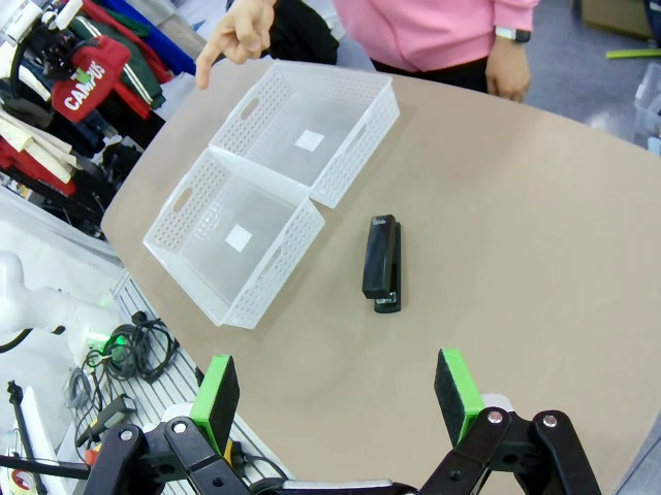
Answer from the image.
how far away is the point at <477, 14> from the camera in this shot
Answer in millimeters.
489 millimeters
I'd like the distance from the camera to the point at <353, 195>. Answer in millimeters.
544 millimeters
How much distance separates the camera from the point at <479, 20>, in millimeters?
497 millimeters
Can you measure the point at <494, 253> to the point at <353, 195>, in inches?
8.7 inches
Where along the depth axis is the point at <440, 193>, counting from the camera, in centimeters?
48.0 centimeters
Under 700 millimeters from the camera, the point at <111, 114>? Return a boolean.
false
